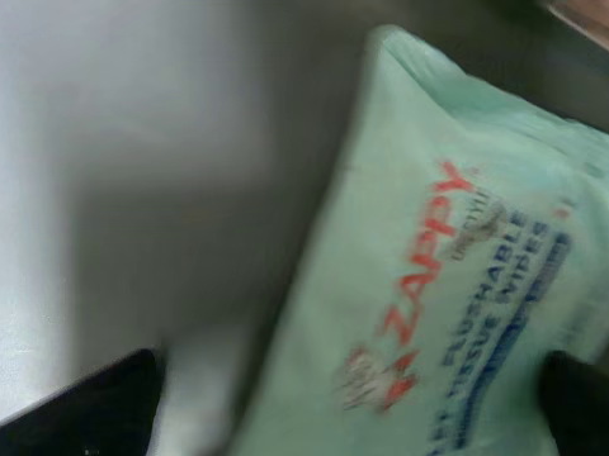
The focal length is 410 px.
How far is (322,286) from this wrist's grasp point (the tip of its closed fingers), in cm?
2.1

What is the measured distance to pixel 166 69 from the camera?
0.100 metres

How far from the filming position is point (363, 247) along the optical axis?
0.100 metres

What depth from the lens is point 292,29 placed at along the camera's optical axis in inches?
3.98

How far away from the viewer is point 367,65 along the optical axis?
0.102 metres

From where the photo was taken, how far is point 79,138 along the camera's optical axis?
101 mm

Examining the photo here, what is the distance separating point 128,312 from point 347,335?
53mm

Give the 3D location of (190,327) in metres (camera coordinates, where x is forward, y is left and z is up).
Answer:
(0.105, 0.028, -0.025)

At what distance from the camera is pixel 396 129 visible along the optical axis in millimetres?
101

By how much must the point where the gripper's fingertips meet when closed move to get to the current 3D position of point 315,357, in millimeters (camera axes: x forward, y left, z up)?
(7, 6, 2)

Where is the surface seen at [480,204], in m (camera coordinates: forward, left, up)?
(0.100, -0.044, 0.006)

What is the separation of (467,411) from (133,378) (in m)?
0.083

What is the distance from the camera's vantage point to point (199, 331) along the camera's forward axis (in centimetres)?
10.5

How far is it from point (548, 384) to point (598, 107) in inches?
3.42

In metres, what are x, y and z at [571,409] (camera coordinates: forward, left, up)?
(0.076, -0.053, -0.036)

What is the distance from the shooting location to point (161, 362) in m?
0.104

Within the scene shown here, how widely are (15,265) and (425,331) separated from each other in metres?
0.099

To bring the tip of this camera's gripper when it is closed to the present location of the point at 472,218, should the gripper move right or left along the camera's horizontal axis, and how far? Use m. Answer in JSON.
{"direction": "right", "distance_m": 0.033}

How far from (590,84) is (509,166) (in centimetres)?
4.6

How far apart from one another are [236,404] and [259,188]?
55 mm

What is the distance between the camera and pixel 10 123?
100 millimetres
